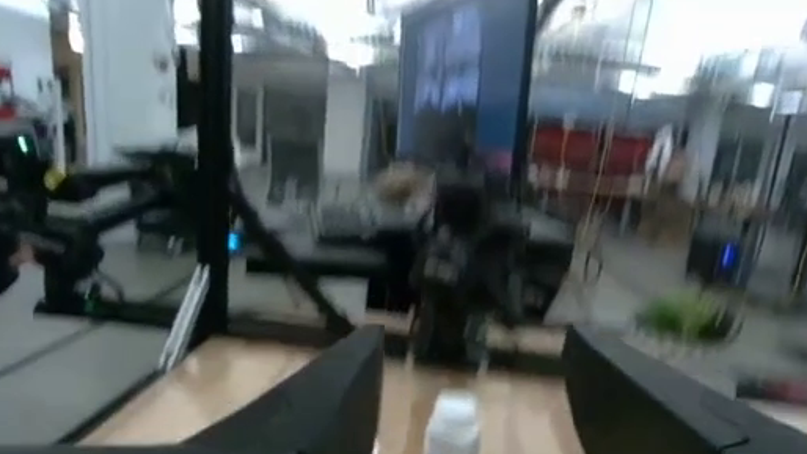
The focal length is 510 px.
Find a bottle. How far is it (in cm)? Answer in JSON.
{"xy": [451, 429], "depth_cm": 47.4}
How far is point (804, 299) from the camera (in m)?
3.708
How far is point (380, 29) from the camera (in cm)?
346.5
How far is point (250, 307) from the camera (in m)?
0.911
